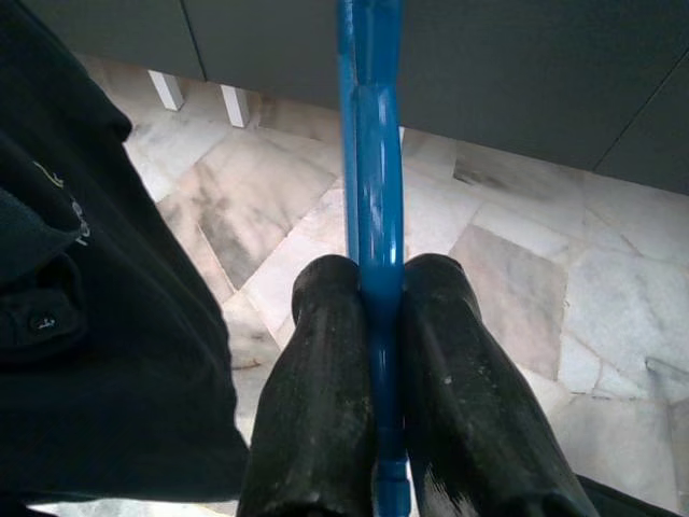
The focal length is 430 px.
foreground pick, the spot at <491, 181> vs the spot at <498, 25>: spot at <498, 25>
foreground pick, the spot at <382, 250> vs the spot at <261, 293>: spot at <382, 250>
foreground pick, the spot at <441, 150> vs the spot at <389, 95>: spot at <389, 95>
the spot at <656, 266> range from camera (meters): 0.90
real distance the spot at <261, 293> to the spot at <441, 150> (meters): 0.55
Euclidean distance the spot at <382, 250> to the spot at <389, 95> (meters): 0.03
